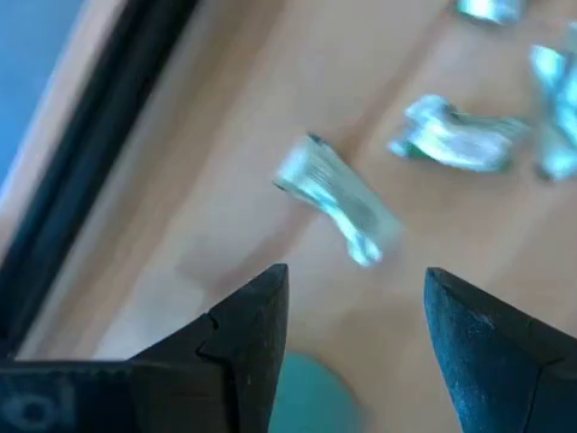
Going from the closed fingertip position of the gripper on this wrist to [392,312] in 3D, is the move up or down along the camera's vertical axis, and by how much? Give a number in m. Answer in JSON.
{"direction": "down", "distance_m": 0.029}

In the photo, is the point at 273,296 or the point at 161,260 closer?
the point at 273,296

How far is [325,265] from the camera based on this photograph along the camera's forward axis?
7.78 inches

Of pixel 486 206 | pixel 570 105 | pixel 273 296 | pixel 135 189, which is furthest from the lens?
pixel 135 189

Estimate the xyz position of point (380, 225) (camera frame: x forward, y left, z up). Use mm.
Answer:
(187, -45, -4)

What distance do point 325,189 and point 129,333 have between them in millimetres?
141

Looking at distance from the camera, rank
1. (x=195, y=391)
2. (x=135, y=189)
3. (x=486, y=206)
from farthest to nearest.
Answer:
1. (x=135, y=189)
2. (x=486, y=206)
3. (x=195, y=391)

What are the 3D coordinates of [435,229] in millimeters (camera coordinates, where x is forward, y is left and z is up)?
(183, -72, -6)

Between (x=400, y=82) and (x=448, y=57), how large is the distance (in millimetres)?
23

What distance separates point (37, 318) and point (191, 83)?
16.1cm

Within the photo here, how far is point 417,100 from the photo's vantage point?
171 millimetres

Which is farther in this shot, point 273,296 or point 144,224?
point 144,224

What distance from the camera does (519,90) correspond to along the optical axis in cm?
16.3

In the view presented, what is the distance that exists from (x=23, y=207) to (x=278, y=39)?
0.15 meters

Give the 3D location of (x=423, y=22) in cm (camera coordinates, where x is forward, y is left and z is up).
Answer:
(16.4, -5.9, 8.4)

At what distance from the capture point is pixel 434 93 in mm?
169

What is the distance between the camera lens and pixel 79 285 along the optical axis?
0.23 m

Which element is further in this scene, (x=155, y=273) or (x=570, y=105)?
(x=155, y=273)

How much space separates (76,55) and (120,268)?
0.11 m

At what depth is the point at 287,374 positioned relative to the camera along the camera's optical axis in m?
0.21

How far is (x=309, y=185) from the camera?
18.1 cm

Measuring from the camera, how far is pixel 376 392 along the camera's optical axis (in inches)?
8.24

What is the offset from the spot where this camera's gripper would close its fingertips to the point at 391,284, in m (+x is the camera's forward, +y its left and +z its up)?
(0.086, -0.031, -0.014)

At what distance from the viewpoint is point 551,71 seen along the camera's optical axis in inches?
5.78

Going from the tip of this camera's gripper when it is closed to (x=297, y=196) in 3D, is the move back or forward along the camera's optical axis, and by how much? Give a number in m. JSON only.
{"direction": "forward", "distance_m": 0.081}

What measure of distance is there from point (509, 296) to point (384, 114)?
11.0cm

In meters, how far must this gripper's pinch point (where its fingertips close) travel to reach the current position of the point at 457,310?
0.03
